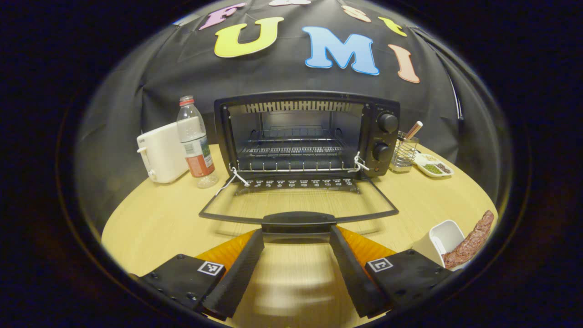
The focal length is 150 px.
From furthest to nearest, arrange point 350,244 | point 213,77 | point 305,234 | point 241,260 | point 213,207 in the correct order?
point 213,77, point 213,207, point 305,234, point 350,244, point 241,260

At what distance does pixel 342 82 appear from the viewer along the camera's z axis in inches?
20.06

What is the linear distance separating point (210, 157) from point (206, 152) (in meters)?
0.020

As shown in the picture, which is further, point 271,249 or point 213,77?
point 213,77

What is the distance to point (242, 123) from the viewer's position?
12.61 inches

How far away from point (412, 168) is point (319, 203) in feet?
1.097

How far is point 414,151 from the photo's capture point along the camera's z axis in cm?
28.7

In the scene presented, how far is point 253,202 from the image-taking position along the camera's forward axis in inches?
10.40

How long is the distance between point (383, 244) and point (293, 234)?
13.6cm

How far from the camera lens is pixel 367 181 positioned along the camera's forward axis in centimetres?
29.4

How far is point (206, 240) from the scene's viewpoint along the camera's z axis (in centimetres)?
17.1

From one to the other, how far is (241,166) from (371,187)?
0.288 metres

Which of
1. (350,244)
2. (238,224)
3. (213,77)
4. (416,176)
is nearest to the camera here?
(350,244)

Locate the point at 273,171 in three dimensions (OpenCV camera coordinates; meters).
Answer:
(-0.038, 0.010, 0.292)

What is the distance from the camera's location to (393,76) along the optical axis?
18.10 inches

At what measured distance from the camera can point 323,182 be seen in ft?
1.015

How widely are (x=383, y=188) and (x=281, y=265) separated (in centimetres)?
26.5

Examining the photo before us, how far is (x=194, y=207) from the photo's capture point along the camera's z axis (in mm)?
242

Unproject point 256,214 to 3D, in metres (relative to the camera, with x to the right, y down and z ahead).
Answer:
(-0.061, 0.093, 0.231)

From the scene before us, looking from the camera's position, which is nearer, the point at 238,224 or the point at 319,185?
the point at 238,224

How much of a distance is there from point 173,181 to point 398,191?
0.590 metres

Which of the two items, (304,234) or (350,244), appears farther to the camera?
(304,234)

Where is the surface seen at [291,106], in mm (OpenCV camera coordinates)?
(0, -117, 231)
